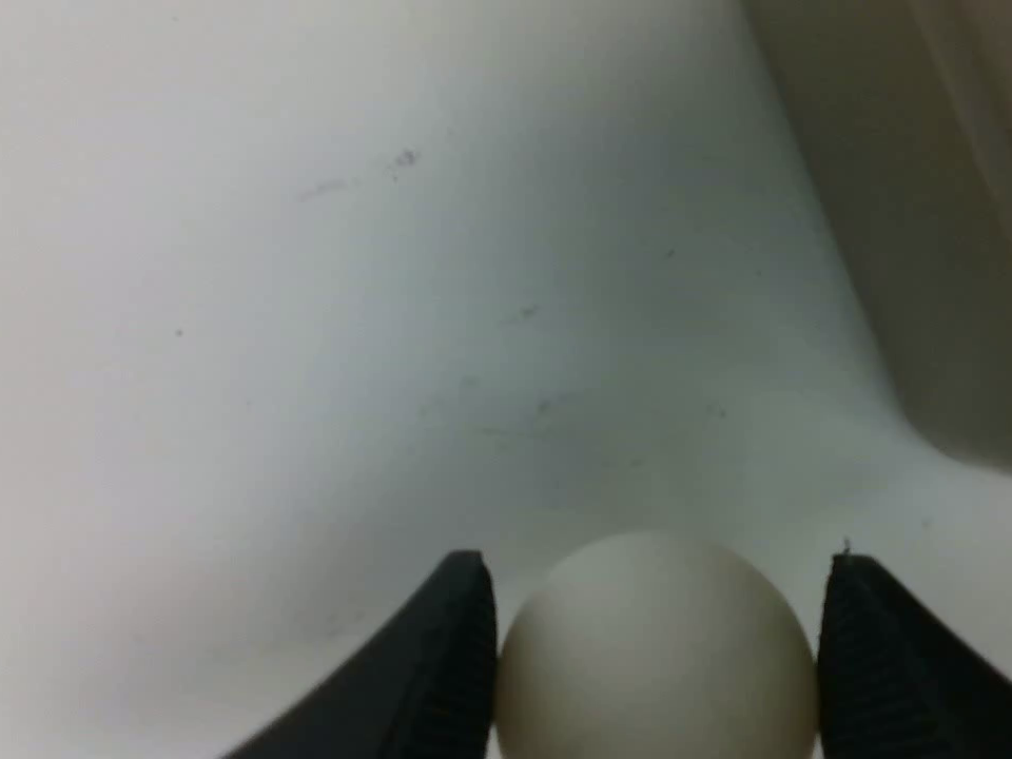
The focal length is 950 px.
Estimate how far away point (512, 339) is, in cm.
14.3
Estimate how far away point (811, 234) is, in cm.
15.5
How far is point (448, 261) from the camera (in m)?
0.143
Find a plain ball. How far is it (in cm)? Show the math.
Position in the image: (656, 662)
Edges: (504, 646), (809, 646)
Size in the image = 809 - 504 = 305 px
Physical size ≈ 3.4 cm
Distance = focal length × physical size / size in the image = 950 × 3.4 / 305 = 10.6 cm
